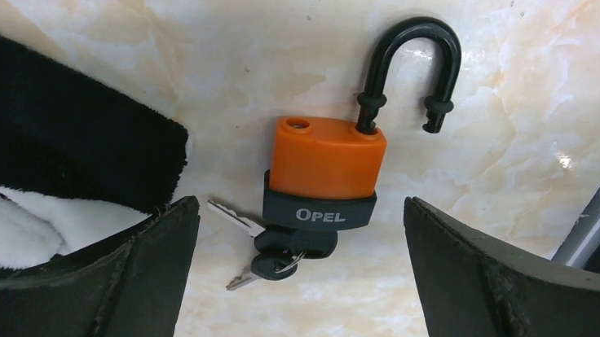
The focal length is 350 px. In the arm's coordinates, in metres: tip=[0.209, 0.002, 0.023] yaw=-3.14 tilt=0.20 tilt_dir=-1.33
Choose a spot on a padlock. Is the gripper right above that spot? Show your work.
Padlock: pixel (320, 177)
Spot straight below the gripper: (301, 207)
Offset right in the image ~ 0.007 m
Offset up in the image ~ 0.018 m
Image right, in the arm's axes = (cos(yaw), sin(yaw)) = (cos(-3.14), sin(-3.14)) = (-1.000, -0.002)
Image up, in the arm's axes = (-sin(yaw), cos(yaw)) = (0.002, -1.000)
Move = offset right * image right + offset up * image up = 0.007 * (-1.000, -0.002) + 0.018 * (0.002, -1.000) = (-0.007, -0.018) m
New position = tip + move = (0.209, 0.002) + (-0.007, -0.018) = (0.202, -0.016) m
Length of the move = sqrt((-0.007)**2 + (-0.018)**2) = 0.019 m
Lined up (within 0.02 m)? 0.019 < 0.02, so yes
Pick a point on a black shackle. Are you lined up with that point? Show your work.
Black shackle: pixel (421, 27)
Spot straight below the gripper: (301, 207)
Offset right in the image ~ 0.038 m
Offset up in the image ~ 0.071 m
Image right, in the arm's axes = (cos(yaw), sin(yaw)) = (cos(-3.14), sin(-3.14)) = (-1.000, -0.002)
Image up, in the arm's axes = (-sin(yaw), cos(yaw)) = (0.002, -1.000)
Move = offset right * image right + offset up * image up = 0.038 * (-1.000, -0.002) + 0.071 * (0.002, -1.000) = (-0.038, -0.071) m
New position = tip + move = (0.209, 0.002) + (-0.038, -0.071) = (0.171, -0.069) m
Length of the move = sqrt((-0.038)**2 + (-0.071)**2) = 0.081 m
Lined up (within 0.02 m)? 0.081 >= 0.02, so no
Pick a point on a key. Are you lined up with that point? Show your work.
Key: pixel (244, 222)
Spot straight below the gripper: (301, 207)
Offset right in the image ~ -0.030 m
Offset up in the image ~ -0.026 m
Image right, in the arm's axes = (cos(yaw), sin(yaw)) = (cos(-3.14), sin(-3.14)) = (-1.000, -0.002)
Image up, in the arm's axes = (-sin(yaw), cos(yaw)) = (0.002, -1.000)
Move = offset right * image right + offset up * image up = -0.030 * (-1.000, -0.002) + (-0.026) * (0.002, -1.000) = (0.030, 0.026) m
New position = tip + move = (0.209, 0.002) + (0.030, 0.026) = (0.239, 0.028) m
Length of the move = sqrt(0.030**2 + 0.026**2) = 0.040 m
Lined up (within 0.02 m)? 0.040 >= 0.02, so no
